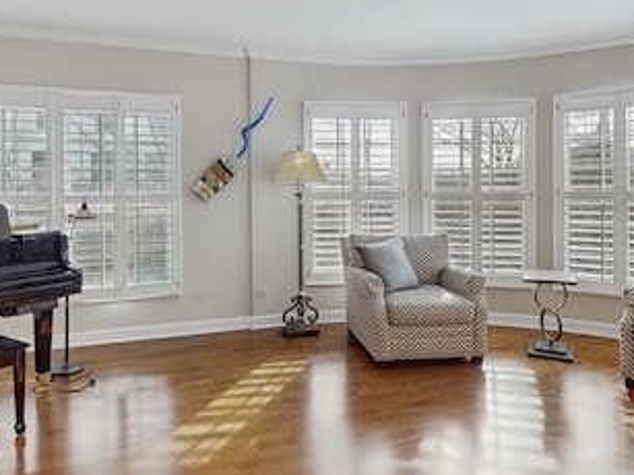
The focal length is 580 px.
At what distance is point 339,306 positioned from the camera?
5.50 m

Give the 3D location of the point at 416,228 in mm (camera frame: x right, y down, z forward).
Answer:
(926, -102, 5507)

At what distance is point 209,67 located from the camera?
490cm

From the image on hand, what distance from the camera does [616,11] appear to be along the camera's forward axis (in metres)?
4.02

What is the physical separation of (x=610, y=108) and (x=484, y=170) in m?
1.13

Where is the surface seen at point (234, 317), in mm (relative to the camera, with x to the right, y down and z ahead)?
(-742, 692, 5200)

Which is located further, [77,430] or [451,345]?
[451,345]

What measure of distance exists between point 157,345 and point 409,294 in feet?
6.66

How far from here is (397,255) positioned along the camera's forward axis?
4.65m

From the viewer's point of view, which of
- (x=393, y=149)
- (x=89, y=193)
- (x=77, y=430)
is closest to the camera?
(x=77, y=430)

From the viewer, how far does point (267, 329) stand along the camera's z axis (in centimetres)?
520

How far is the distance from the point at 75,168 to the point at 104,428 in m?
2.21

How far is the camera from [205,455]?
2852 millimetres

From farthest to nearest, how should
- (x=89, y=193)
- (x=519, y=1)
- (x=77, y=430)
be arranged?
1. (x=89, y=193)
2. (x=519, y=1)
3. (x=77, y=430)

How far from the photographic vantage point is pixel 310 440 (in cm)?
301

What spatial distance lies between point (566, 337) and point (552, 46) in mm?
2482

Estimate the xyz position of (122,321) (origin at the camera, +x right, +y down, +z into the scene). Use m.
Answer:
(-1.60, 0.67, 4.77)

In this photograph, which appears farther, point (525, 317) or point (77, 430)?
point (525, 317)

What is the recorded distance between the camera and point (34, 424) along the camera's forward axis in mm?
3177

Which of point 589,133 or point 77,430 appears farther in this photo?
point 589,133

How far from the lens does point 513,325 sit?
5.36 meters

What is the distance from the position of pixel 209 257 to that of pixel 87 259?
3.29 ft

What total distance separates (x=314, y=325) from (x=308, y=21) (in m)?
2.56
